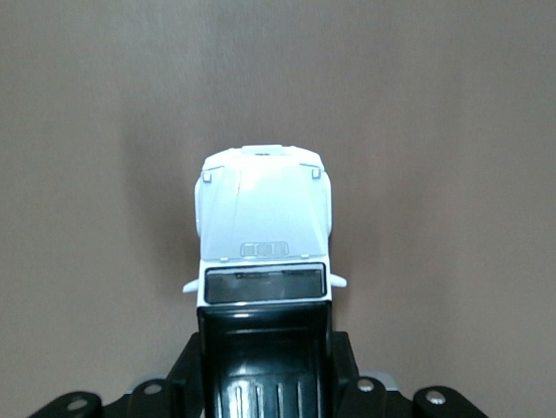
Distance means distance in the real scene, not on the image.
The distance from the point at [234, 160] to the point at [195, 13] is 6.7cm.
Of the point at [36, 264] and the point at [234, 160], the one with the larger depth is the point at [36, 264].
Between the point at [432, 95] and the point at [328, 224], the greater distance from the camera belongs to the point at [432, 95].
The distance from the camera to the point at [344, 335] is 15.3cm.
